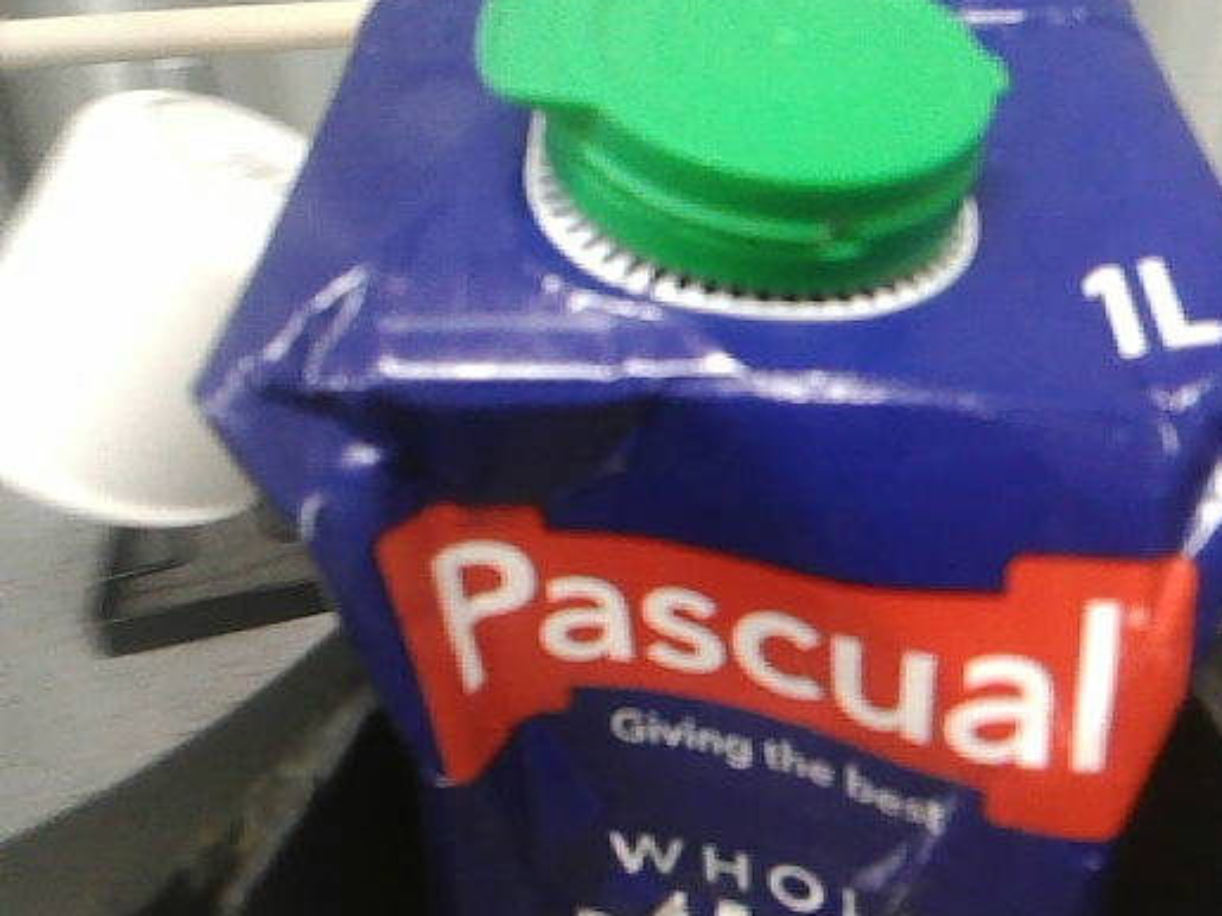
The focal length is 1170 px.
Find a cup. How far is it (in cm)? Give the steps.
Location: (134, 238)
Opposite edges: (105, 523), (167, 91)
Size in pixels = sqrt((167 - 105)**2 + (523 - 91)**2) = 436 px
Physical size ~ 11.3 cm
Distance = focal length * physical size / size in pixels = 1170 * 11.3 / 436 = 30.3 cm
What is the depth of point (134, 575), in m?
0.367
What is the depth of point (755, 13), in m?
0.074
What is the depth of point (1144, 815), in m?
0.092
